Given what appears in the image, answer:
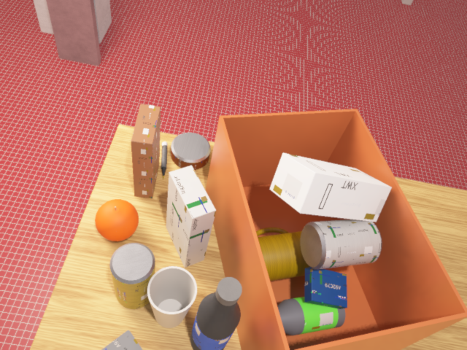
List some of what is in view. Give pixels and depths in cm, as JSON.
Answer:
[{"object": "box", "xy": [189, 215], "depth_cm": 59.6}, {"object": "cup", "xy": [171, 295], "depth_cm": 67.9}]

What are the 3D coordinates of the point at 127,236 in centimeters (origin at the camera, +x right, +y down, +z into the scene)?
(-19.0, 11.0, 71.2)

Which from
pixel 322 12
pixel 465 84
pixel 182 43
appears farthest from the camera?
pixel 322 12

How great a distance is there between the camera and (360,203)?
61.9 centimetres

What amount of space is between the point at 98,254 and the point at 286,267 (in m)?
0.34

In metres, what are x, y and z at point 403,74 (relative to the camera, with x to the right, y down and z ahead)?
(1.115, -0.661, 2.610)

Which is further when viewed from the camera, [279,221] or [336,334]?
[279,221]

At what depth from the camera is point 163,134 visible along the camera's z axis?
90.9 cm

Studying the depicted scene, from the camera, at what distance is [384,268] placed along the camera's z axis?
2.252ft

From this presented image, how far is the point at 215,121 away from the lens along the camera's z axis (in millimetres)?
2083

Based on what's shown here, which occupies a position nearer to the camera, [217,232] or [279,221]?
[217,232]

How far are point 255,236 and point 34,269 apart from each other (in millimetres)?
1247

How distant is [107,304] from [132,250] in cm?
13.5

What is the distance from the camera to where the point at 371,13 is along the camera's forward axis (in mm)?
3007

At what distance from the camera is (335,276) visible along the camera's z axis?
0.65 m

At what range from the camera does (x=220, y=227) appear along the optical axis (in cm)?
73.6

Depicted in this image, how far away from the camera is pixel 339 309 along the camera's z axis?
0.66 m

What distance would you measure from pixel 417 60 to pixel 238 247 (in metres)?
2.61
